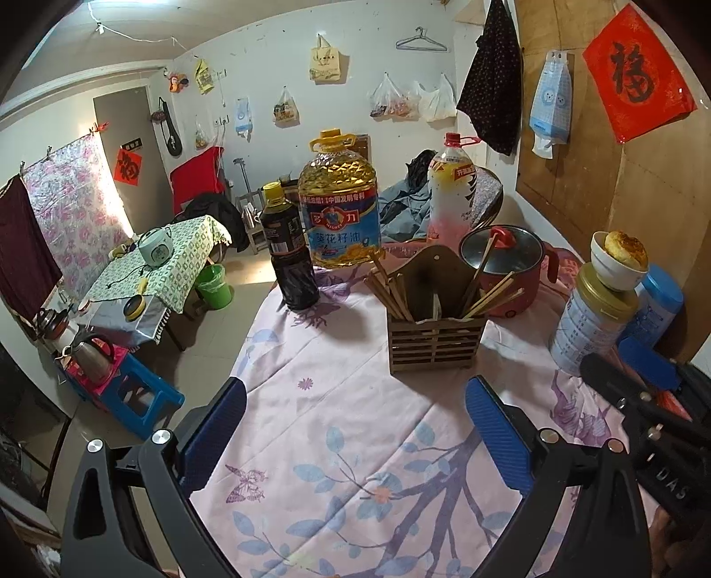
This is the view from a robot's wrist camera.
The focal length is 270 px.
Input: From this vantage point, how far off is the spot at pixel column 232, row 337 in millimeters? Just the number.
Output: 1574
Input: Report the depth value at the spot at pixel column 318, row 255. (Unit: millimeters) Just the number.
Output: 604
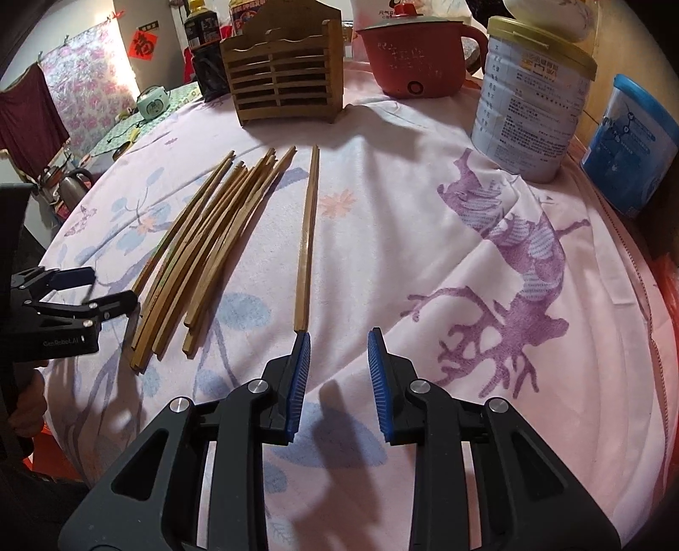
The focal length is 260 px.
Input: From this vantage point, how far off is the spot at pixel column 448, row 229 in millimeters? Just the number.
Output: 187
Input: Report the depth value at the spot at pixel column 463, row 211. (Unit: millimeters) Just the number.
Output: 197
